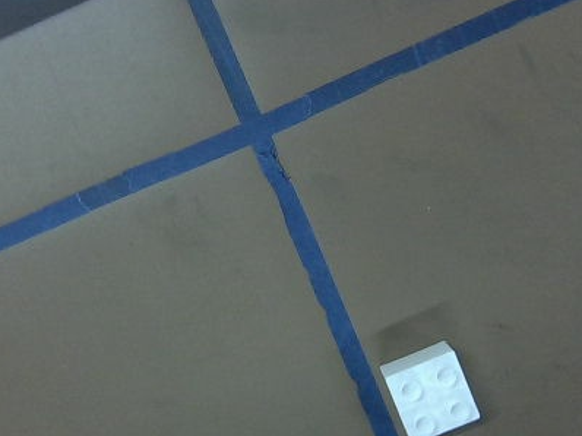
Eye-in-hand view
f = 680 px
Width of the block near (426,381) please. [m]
About 0.032 m.
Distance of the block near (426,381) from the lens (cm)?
About 29.0 cm.
